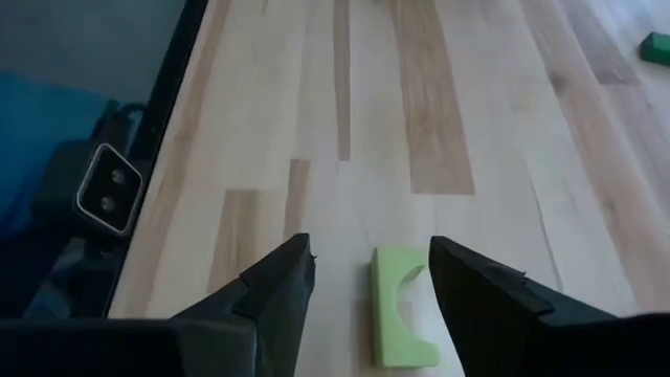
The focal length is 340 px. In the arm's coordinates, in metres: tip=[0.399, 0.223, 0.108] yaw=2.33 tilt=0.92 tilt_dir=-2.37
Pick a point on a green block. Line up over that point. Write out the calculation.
Green block: at (403, 351)
Where the gripper would land: (359, 316)
Offset right in the picture ≈ 0.020 m
Offset up in the picture ≈ -0.021 m
Picture right, in the arm's axes = (cos(yaw), sin(yaw)) = (cos(2.33), sin(2.33)) = (-0.688, 0.725)
Picture up, in the arm's axes = (-sin(yaw), cos(yaw)) = (-0.725, -0.688)
Move = offset right × picture right + offset up × picture up = 0.020 × (-0.688, 0.725) + (-0.021) × (-0.725, -0.688) = (0.001, 0.029) m
New position = tip + move = (0.399, 0.223) + (0.001, 0.029) = (0.400, 0.252) m
Length of the move = √(0.001² + 0.029²) = 0.029 m
Already lined up (within 0.02 m)? 0.029 ≥ 0.02, so no
